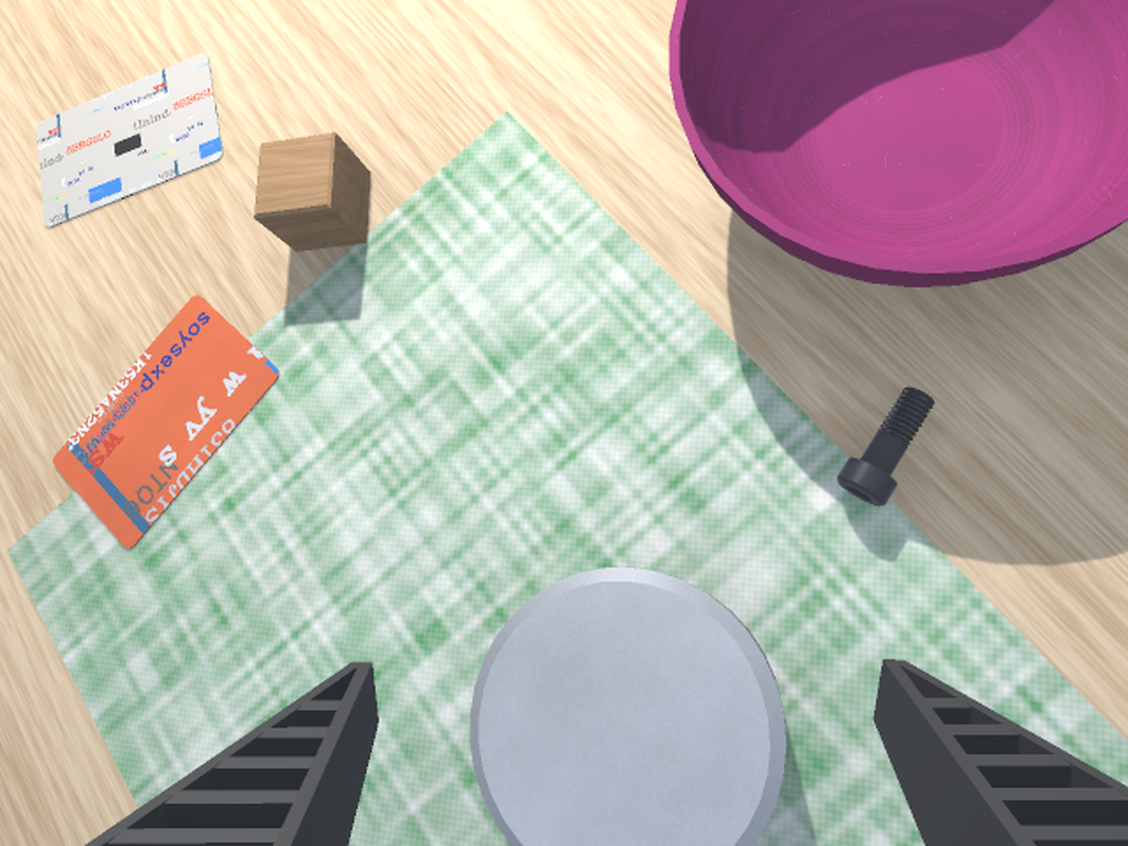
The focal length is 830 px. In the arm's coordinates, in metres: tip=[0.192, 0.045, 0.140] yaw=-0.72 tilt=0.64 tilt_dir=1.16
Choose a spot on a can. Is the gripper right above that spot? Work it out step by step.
Can: pixel (628, 718)
Going straight down, the gripper lands at: (671, 668)
Gap right in the picture ≈ -0.012 m
Gap up in the picture ≈ -0.012 m
Picture right, in the arm's axes = (cos(yaw), sin(yaw)) = (cos(-0.72), sin(-0.72)) = (0.752, -0.659)
Picture up, in the arm's axes = (-sin(yaw), cos(yaw)) = (0.659, 0.752)
Move = gap right × picture right + gap up × picture up = -0.012 × (0.752, -0.659) + (-0.012) × (0.659, 0.752) = (-0.017, -0.001) m
Target = tip + move = (0.192, 0.045) + (-0.017, -0.001) = (0.175, 0.044) m
Length of the move = √((-0.017)² + (-0.001)²) = 0.017 m
Lined up (within 0.02 m)? 0.017 < 0.02, so yes
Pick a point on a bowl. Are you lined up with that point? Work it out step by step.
Bowl: pixel (910, 129)
Going straight down, the gripper lands at: (671, 668)
Gap right in the picture ≈ 0.080 m
Gap up in the picture ≈ 0.166 m
Picture right, in the arm's axes = (cos(yaw), sin(yaw)) = (cos(-0.72), sin(-0.72)) = (0.752, -0.659)
Picture up, in the arm's axes = (-sin(yaw), cos(yaw)) = (0.659, 0.752)
Move = gap right × picture right + gap up × picture up = 0.080 × (0.752, -0.659) + 0.166 × (0.659, 0.752) = (0.170, 0.072) m
Target = tip + move = (0.192, 0.045) + (0.170, 0.072) = (0.362, 0.117) m
Length of the move = √(0.170² + 0.072²) = 0.185 m
Lined up (within 0.02 m)? 0.185 ≥ 0.02, so no
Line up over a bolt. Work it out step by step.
Bolt: pixel (885, 450)
Going straight down, the gripper lands at: (671, 668)
Gap right in the picture ≈ 0.061 m
Gap up in the picture ≈ 0.059 m
Picture right, in the arm's axes = (cos(yaw), sin(yaw)) = (cos(-0.72), sin(-0.72)) = (0.752, -0.659)
Picture up, in the arm's axes = (-sin(yaw), cos(yaw)) = (0.659, 0.752)
Move = gap right × picture right + gap up × picture up = 0.061 × (0.752, -0.659) + 0.059 × (0.659, 0.752) = (0.085, 0.004) m
Target = tip + move = (0.192, 0.045) + (0.085, 0.004) = (0.277, 0.049) m
Length of the move = √(0.085² + 0.004²) = 0.085 m
Lined up before moving (within 0.02 m)? 0.085 ≥ 0.02, so no
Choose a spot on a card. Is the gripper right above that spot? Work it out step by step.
Card: pixel (164, 420)
Going straight down, the gripper lands at: (671, 668)
Gap right in the picture ≈ -0.191 m
Gap up in the picture ≈ 0.088 m
Picture right, in the arm's axes = (cos(yaw), sin(yaw)) = (cos(-0.72), sin(-0.72)) = (0.752, -0.659)
Picture up, in the arm's axes = (-sin(yaw), cos(yaw)) = (0.659, 0.752)
Move = gap right × picture right + gap up × picture up = -0.191 × (0.752, -0.659) + 0.088 × (0.659, 0.752) = (-0.086, 0.192) m
Target = tip + move = (0.192, 0.045) + (-0.086, 0.192) = (0.106, 0.237) m
Length of the move = √((-0.086)² + 0.192²) = 0.210 m
Lined up (within 0.02 m)? 0.210 ≥ 0.02, so no
